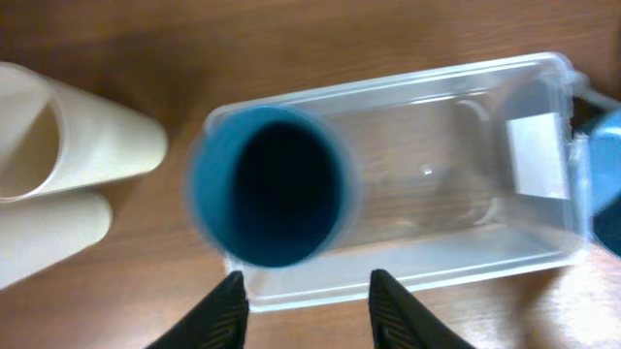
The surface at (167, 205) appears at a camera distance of 14.8 inches.
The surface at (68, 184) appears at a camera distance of 9.0 inches.
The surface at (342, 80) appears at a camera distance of 14.3 inches.
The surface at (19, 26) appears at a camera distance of 14.5 inches.
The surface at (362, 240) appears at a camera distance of 14.7 inches.
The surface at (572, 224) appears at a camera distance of 11.0 inches.
